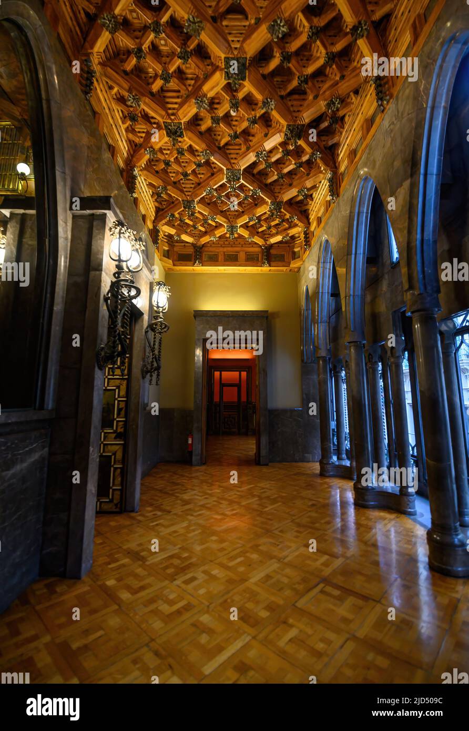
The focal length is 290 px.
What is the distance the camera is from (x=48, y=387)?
2699 millimetres

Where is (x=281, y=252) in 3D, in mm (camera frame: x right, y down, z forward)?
(1444, -3478, 8805)

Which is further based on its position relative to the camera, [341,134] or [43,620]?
[341,134]

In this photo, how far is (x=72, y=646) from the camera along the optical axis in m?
1.83

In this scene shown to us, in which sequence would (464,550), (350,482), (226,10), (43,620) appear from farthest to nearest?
1. (350,482)
2. (226,10)
3. (464,550)
4. (43,620)

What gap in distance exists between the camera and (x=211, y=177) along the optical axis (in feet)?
20.4

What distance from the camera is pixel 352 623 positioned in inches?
80.4

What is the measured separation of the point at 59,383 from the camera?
2.82m

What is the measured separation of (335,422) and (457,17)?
7.12 m

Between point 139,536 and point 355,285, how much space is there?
4.86 meters

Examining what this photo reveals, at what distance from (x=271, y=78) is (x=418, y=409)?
5.64 m

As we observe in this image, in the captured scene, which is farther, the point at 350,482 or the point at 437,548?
the point at 350,482

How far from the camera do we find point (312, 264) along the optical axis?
7340mm

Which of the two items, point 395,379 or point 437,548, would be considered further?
point 395,379

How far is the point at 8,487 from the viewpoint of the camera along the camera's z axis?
2.26 m

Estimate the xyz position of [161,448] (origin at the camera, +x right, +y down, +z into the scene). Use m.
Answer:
(-2.04, 2.32, 7.98)

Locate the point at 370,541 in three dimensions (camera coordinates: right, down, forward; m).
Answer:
(1.59, 2.05, 3.34)

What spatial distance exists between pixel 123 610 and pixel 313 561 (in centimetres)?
180

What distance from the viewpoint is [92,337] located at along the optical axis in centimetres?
289

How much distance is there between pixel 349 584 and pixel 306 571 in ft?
1.27

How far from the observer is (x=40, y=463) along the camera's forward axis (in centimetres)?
262

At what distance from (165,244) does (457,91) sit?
22.4ft

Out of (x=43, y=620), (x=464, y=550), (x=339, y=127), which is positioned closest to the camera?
(x=43, y=620)
